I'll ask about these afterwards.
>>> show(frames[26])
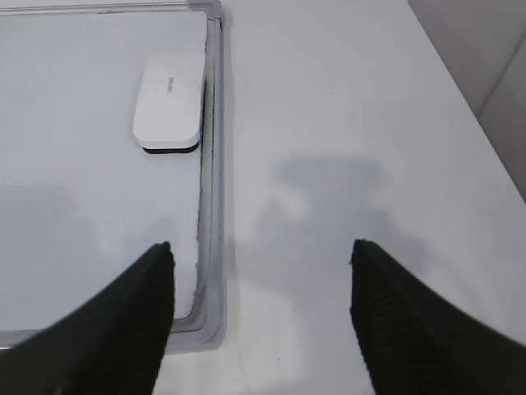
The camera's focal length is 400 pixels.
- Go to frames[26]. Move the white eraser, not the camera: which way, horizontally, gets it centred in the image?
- Right
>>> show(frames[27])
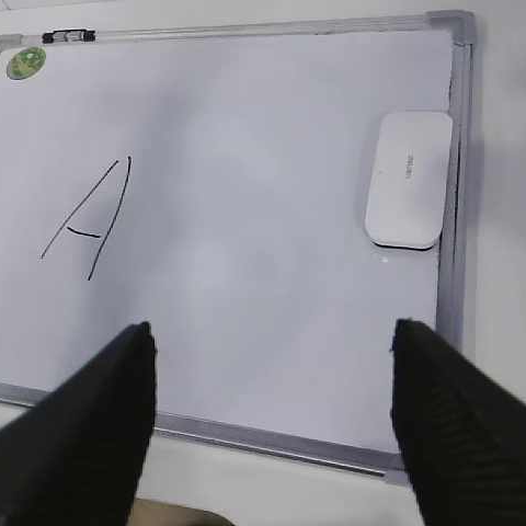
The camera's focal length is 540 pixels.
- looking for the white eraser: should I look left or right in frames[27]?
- Right
